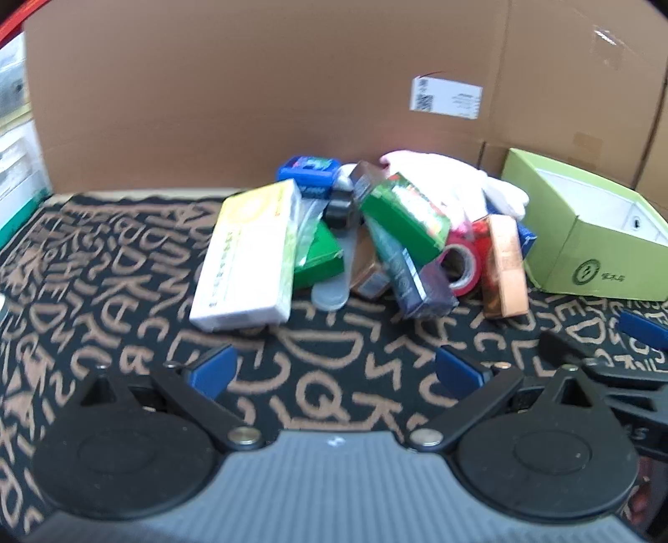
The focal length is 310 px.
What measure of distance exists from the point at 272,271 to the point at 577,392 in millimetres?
171

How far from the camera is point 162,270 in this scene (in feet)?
0.788

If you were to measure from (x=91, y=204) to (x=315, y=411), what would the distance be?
15.58 inches

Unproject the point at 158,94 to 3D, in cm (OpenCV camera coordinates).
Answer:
(-20.7, -20.8, 27.7)

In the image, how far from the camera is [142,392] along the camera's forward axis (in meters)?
0.077

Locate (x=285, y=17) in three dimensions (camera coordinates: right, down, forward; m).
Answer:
(-0.050, -0.256, 0.232)

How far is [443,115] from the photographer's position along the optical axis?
302 millimetres

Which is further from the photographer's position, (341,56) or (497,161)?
(497,161)

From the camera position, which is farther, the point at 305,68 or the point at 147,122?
the point at 147,122

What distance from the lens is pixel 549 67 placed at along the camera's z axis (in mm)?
241

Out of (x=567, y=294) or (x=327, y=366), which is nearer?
(x=327, y=366)

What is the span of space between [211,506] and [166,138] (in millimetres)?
392

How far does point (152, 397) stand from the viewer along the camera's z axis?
7.9 cm

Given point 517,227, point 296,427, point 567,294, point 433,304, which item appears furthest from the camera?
point 567,294

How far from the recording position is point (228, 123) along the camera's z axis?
0.311m

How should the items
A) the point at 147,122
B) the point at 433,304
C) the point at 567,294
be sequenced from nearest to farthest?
the point at 433,304 < the point at 567,294 < the point at 147,122

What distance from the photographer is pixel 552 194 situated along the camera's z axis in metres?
0.234

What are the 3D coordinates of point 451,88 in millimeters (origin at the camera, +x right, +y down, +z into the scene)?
(126, -200, 279)

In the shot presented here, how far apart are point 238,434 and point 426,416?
0.140 metres

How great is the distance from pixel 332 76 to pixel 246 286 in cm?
23.7

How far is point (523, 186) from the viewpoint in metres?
0.288

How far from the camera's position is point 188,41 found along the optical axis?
0.784ft

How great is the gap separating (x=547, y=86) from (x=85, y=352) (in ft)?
1.742
